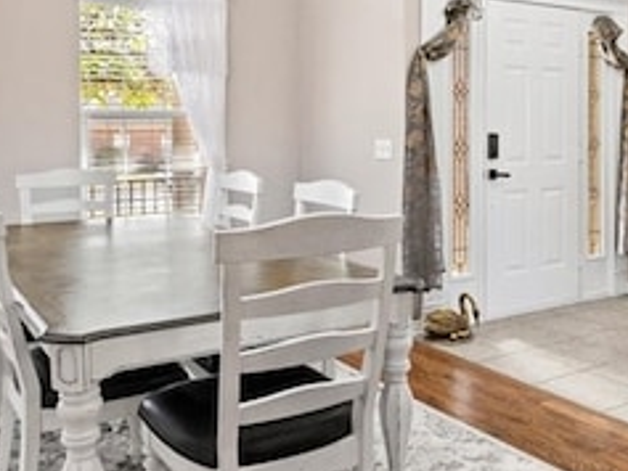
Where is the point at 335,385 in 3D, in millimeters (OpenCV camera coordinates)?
(56, 361, 1867)

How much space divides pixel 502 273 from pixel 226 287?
11.7 feet

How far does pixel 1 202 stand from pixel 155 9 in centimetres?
149

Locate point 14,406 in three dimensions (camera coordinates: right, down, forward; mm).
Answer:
(-886, 499, 2307)

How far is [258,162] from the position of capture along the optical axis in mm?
5147

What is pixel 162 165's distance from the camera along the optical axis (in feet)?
15.8

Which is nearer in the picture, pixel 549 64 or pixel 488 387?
pixel 488 387

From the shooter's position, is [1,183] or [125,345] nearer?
[125,345]

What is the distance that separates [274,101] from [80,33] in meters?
1.36

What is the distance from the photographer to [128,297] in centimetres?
209

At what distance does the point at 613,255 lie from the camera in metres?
5.43

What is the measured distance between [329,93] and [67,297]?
3170 millimetres

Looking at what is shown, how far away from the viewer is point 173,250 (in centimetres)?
281

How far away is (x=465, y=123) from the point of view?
15.4 feet

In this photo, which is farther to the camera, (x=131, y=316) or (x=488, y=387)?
(x=488, y=387)

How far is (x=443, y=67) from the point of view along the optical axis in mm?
4500

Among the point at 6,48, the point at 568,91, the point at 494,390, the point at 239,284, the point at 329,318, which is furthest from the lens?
the point at 568,91

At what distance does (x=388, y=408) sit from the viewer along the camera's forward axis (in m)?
2.27

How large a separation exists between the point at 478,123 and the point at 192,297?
310 centimetres

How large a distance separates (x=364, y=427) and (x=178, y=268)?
842 millimetres

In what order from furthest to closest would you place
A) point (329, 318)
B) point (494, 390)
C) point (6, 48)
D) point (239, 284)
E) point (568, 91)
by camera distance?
point (568, 91) → point (6, 48) → point (494, 390) → point (329, 318) → point (239, 284)

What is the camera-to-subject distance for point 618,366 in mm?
3901

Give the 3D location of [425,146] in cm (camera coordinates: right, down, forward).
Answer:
(66, -53, 436)
